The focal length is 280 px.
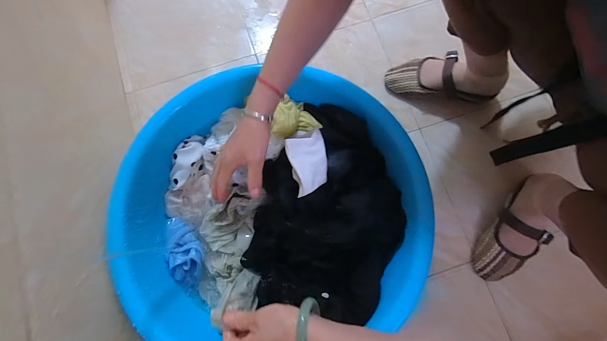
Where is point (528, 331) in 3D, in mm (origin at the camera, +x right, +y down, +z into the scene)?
(408, 292, 505)

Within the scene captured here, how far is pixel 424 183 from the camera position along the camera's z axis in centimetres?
44.5

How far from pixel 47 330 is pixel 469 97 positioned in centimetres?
77.8

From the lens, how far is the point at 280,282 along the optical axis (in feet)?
1.537

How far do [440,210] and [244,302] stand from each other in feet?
1.412

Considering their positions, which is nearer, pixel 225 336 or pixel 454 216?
pixel 225 336

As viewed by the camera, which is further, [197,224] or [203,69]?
[203,69]

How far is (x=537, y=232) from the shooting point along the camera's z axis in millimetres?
521

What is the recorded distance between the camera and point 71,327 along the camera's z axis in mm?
339

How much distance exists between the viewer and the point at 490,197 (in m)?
0.579

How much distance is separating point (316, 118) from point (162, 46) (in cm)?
44.2

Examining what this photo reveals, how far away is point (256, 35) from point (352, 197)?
47.6cm

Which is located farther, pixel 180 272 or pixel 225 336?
pixel 180 272

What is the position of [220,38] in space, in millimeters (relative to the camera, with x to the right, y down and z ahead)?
(-204, -323, 682)

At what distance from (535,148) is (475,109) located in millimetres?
183

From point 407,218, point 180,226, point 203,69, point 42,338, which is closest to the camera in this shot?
point 42,338

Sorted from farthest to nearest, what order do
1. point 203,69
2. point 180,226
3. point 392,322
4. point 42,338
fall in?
point 203,69 → point 180,226 → point 392,322 → point 42,338

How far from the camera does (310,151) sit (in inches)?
16.64

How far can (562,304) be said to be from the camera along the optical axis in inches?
20.13

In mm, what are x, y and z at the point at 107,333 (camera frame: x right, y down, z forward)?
(-267, 222, 380)

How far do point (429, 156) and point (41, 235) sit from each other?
66.2 cm

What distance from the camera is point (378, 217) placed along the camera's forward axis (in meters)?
0.439

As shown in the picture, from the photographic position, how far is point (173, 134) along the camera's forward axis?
1.618 feet
